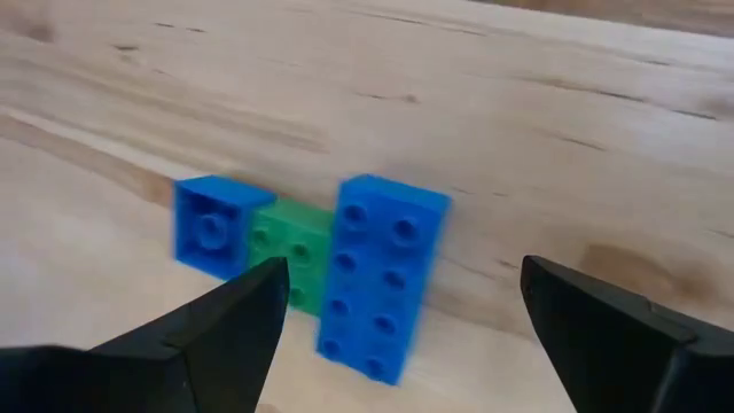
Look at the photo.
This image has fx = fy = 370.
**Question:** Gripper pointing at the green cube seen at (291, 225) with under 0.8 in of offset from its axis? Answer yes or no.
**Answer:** No.

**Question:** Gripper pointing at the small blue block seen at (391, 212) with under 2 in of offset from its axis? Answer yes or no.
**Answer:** Yes.

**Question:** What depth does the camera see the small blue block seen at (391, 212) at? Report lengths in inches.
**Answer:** 4.3 in.

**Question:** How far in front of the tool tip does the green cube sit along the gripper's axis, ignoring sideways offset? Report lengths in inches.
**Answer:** 0.8 in.

